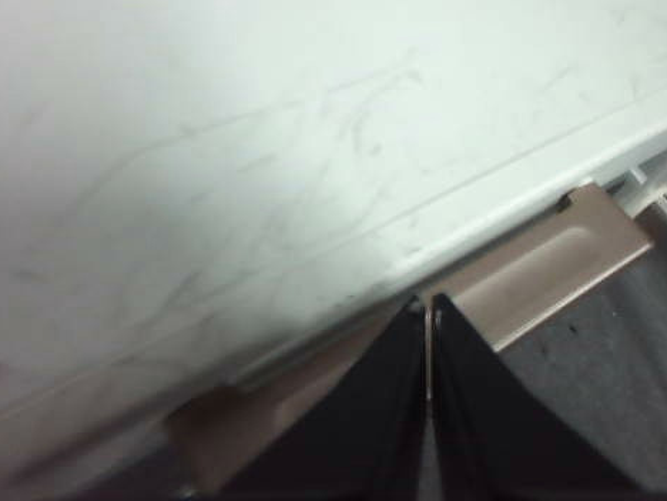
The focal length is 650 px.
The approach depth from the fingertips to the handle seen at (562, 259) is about 4.5 cm.
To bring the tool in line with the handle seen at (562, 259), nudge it right.
